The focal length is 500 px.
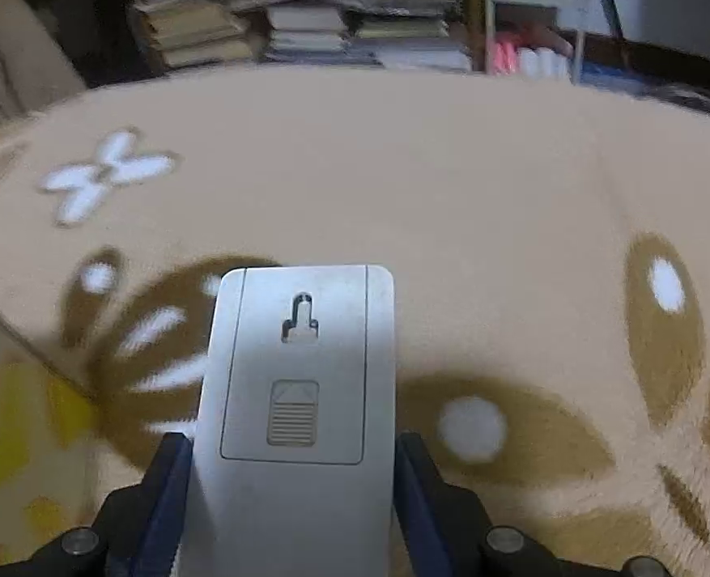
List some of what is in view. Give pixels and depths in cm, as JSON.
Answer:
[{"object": "grey remote", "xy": [293, 460], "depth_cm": 10.9}, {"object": "beige rug", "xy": [617, 282], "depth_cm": 21.4}]

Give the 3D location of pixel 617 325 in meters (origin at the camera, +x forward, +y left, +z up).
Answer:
(0.202, -0.118, -0.015)

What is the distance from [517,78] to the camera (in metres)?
0.33

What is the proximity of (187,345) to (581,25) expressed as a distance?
91.2 cm

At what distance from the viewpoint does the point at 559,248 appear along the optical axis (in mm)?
229

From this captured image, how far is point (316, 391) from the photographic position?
11.7 centimetres

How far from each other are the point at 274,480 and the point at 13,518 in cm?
10.0

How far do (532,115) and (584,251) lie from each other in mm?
115

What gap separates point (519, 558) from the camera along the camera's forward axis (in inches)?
2.84

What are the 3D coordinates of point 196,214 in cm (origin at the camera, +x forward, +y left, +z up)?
(26.2, 8.6, 4.2)

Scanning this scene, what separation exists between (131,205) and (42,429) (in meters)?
0.16

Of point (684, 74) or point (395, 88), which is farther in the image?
point (684, 74)

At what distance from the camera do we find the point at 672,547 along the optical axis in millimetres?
144

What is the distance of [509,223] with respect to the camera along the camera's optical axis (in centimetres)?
24.1

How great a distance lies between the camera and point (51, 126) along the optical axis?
379mm

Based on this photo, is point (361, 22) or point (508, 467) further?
point (361, 22)

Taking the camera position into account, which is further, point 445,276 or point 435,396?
point 445,276

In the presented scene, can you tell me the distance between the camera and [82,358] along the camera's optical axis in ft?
0.70
